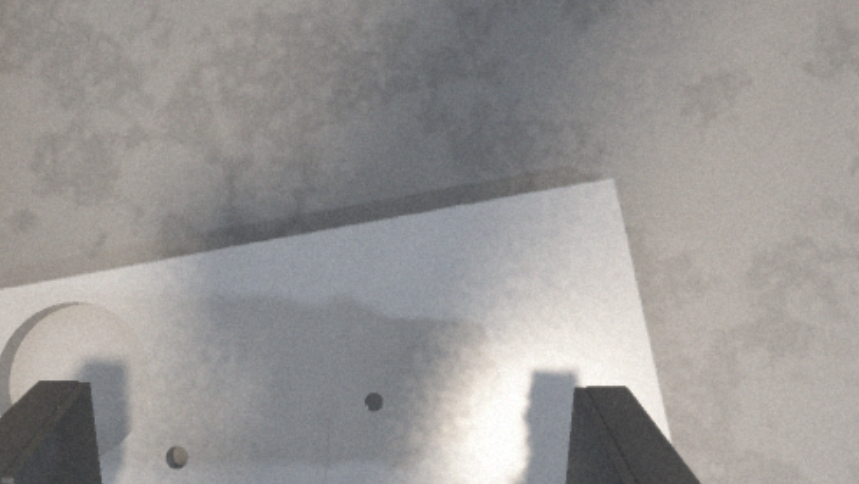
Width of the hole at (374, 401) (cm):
0.4cm
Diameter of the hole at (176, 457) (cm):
0.5cm
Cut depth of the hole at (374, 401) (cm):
0.4cm
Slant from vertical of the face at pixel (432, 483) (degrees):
90°
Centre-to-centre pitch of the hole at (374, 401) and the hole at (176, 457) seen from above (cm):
4.8cm
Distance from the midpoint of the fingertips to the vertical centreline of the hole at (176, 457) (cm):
4.0cm
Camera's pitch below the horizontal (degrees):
81°
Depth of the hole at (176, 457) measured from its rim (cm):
0.6cm
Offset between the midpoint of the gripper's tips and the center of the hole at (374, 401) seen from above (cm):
0.9cm
